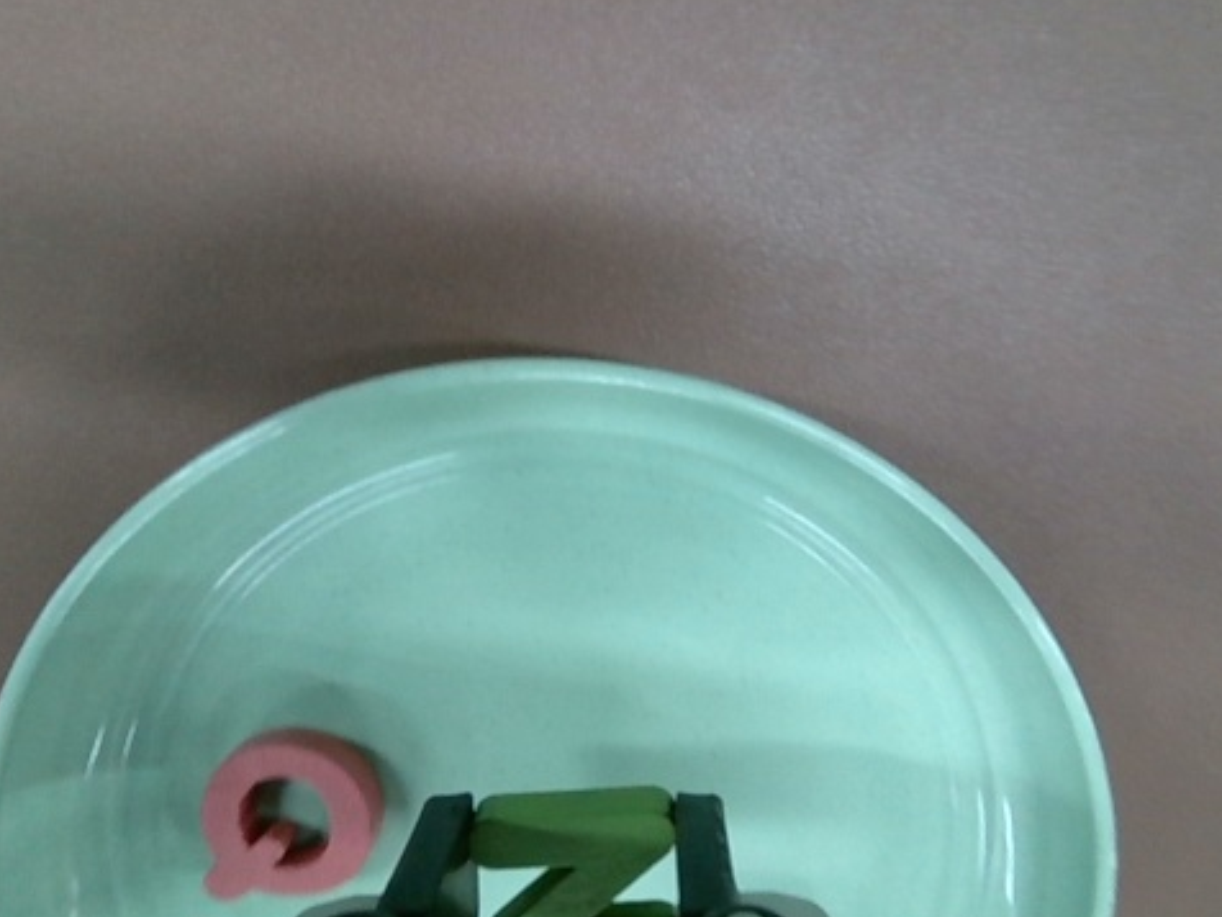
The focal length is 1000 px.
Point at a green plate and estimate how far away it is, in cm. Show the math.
Location: (519, 574)
Opposite edges: (5, 689), (1073, 684)
Apparent size = √((1073 - 5)² + (689 - 684)²) = 1068 px
Actual size ≈ 17.5 cm
Depth = focal length × actual size / apparent size = 1000 × 17.5 / 1068 = 16.4 cm
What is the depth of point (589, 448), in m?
0.172
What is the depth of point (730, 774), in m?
0.190
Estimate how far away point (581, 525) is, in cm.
17.8
